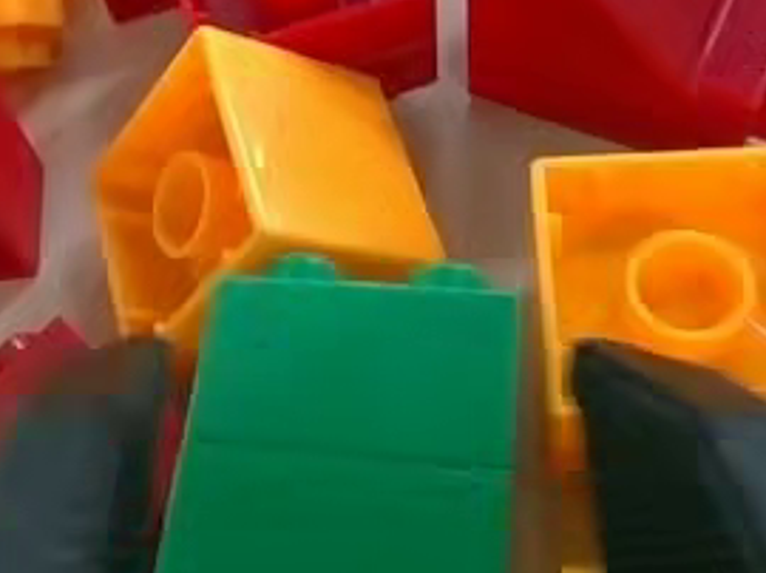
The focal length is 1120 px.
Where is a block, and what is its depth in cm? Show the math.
Position in the image: (344, 483)
Edge pixels: (177, 467), (511, 494)
Apparent span = √((511 − 177)² + (494 − 467)²) = 335 px
Real span ≈ 2.9 cm
Distance from the camera = focal length × real span ÷ apparent span = 1120 × 2.9 ÷ 335 = 9.7 cm
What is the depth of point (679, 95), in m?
0.130
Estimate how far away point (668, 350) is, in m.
0.109
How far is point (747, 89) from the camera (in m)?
0.128
